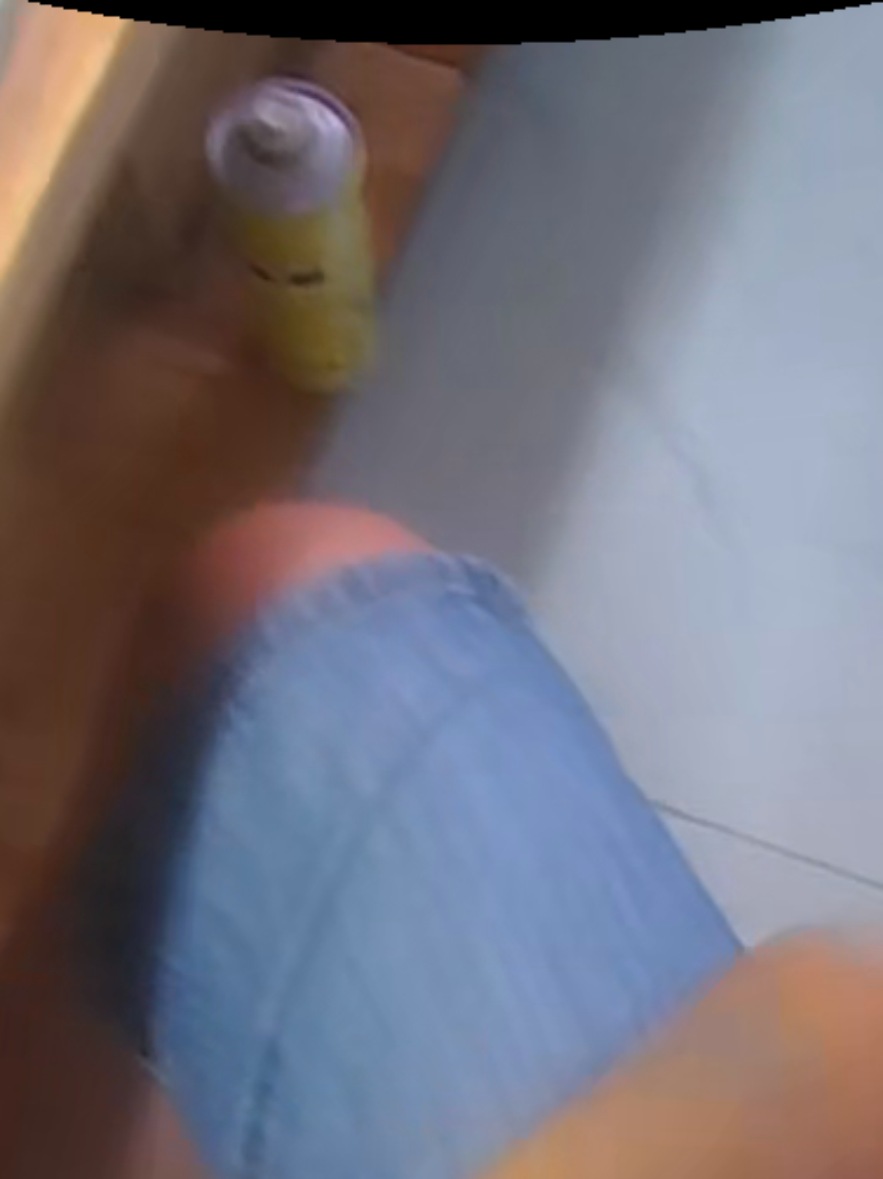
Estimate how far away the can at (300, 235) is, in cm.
71.9
